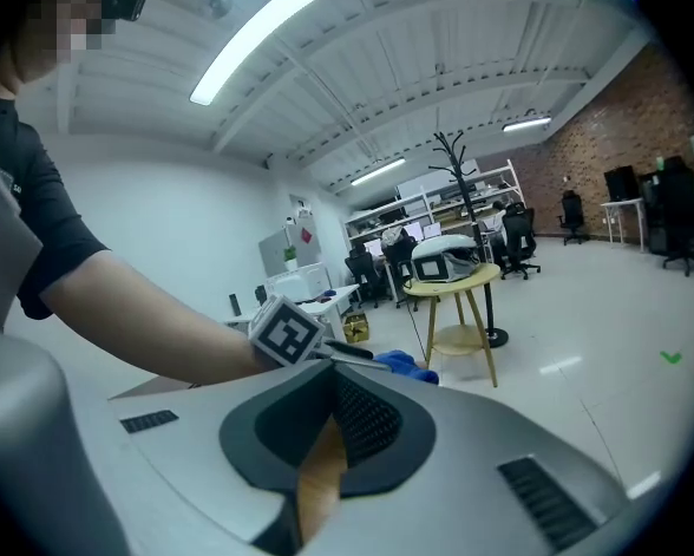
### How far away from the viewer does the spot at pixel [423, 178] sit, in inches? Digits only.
158.1

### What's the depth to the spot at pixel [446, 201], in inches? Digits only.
129.2

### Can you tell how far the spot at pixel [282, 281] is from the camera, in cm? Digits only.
128.2

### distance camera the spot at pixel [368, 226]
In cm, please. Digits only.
448.4

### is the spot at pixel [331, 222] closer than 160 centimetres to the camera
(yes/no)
No

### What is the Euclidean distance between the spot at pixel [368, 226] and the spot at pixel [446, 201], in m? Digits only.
1.944

